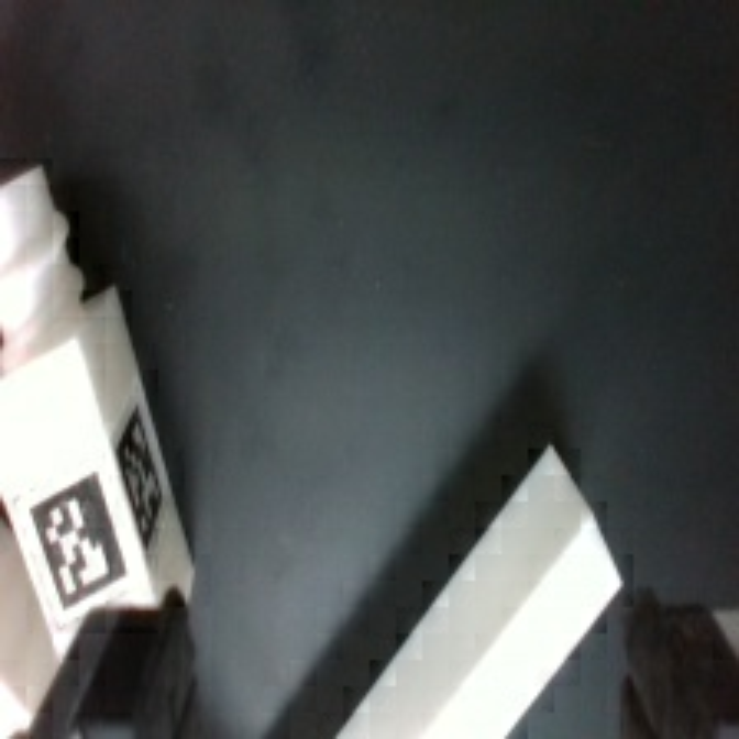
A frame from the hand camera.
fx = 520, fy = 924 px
the point at (450,493) range from camera ... 0.194 meters
the point at (107,80) distance from lens ... 0.154 meters
sensor-to-point at (311,156) distance ... 0.166 meters
depth at the point at (338,423) ... 0.183 meters
estimated depth of the point at (305,364) ... 0.178 meters
the point at (90,305) distance to camera ... 0.155 meters
